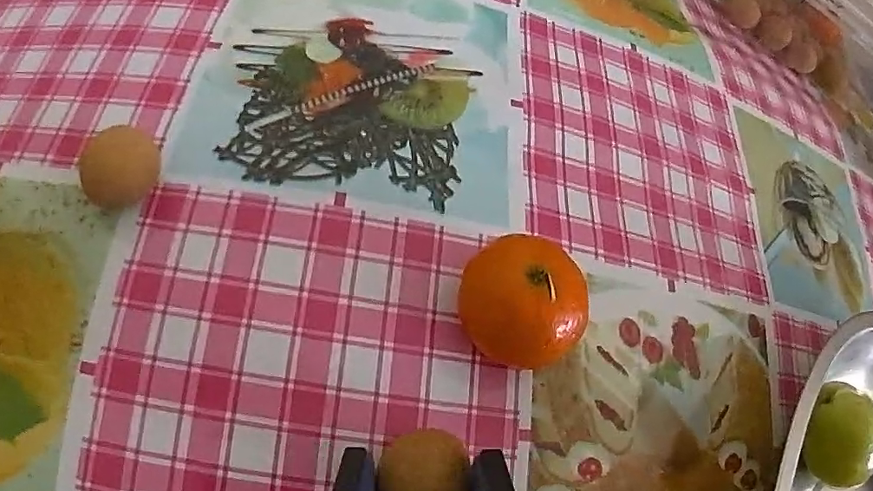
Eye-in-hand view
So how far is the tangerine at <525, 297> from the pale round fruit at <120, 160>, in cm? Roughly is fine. About 12 centimetres, straight-line.
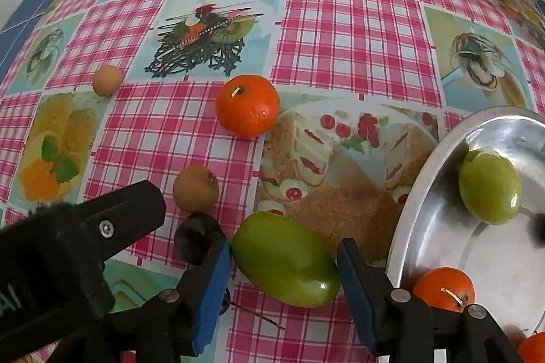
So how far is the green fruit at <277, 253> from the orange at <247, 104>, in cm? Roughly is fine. About 8 centimetres, straight-line.
